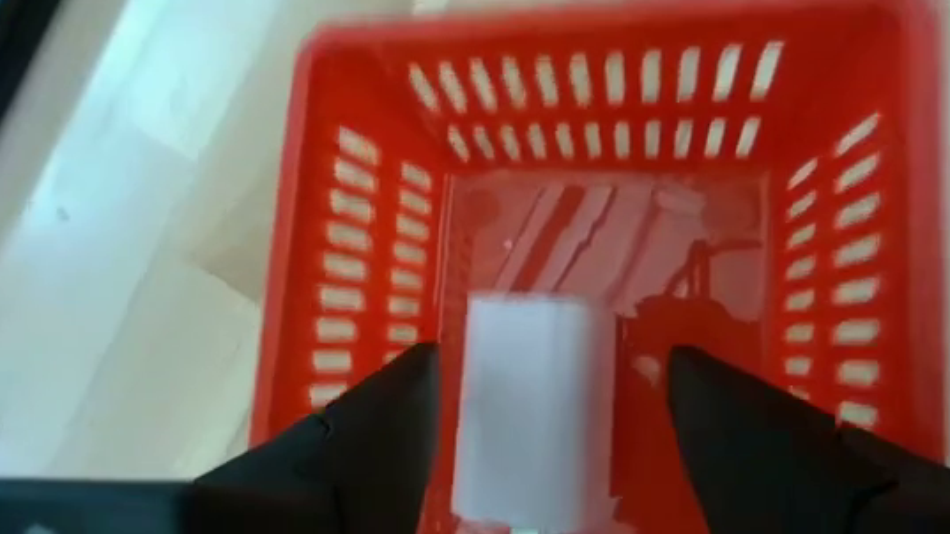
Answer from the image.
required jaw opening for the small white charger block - 0.030m
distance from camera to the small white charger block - 0.101m
